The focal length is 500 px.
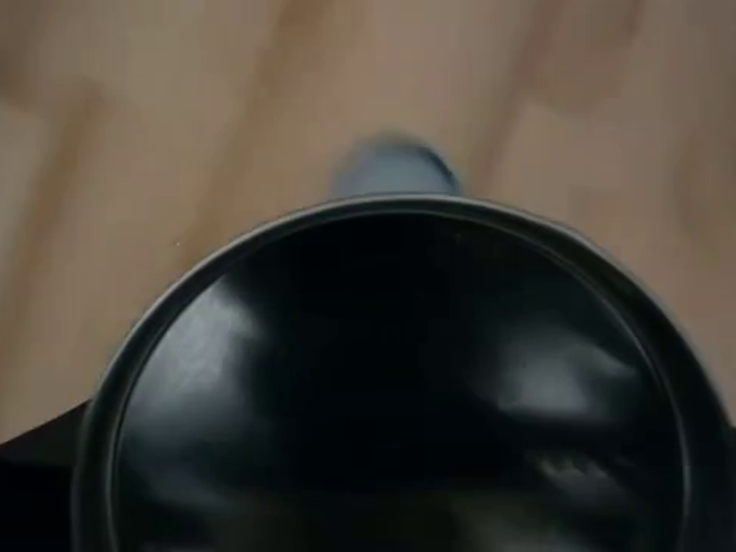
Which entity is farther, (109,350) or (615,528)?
(109,350)

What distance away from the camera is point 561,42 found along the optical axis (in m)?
0.286

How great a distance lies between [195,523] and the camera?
0.068m

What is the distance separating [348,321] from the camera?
0.077m

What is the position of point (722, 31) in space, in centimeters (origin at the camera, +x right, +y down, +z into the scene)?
(19.9, -13.8, 29.6)

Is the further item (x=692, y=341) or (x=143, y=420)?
(x=692, y=341)

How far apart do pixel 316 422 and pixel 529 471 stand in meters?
0.033

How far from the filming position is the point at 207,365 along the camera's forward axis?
0.071 metres

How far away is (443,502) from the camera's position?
0.074m

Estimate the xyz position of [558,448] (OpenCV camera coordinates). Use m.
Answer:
(0.028, 0.026, 0.076)

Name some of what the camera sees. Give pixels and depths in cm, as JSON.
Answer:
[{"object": "can", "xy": [404, 384], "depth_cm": 7.6}]

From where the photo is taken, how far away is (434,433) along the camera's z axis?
0.075 metres

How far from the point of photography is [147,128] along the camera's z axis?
0.260m

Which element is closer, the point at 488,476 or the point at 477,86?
the point at 488,476

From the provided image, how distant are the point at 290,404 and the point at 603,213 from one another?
25.7 centimetres

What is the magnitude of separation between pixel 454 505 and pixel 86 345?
23.8 centimetres

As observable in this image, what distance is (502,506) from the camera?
0.244 feet

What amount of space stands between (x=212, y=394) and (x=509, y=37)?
0.280 meters
